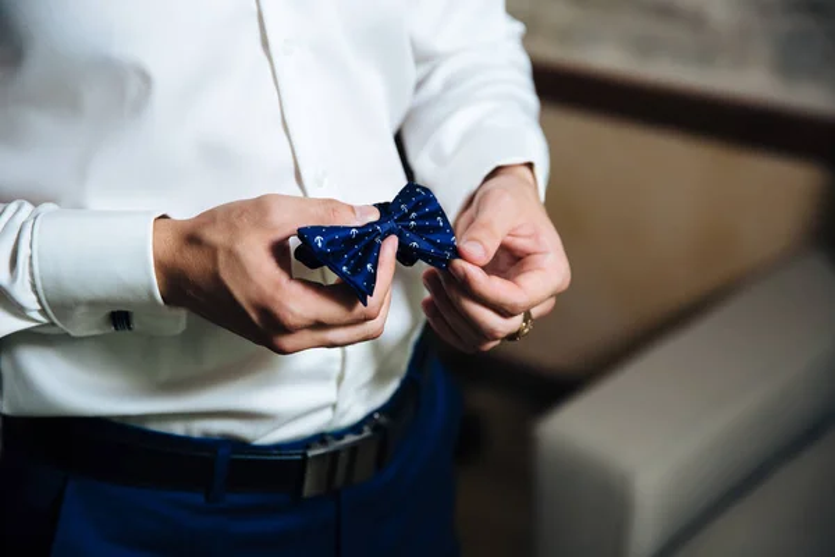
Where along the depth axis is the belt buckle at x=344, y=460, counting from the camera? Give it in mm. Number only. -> 1081
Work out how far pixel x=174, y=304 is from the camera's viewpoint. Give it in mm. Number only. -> 932
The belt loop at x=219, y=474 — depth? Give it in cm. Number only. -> 104
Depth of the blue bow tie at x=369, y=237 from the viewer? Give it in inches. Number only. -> 35
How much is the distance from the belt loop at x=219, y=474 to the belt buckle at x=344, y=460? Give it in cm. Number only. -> 10
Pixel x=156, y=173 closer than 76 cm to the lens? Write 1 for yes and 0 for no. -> 0
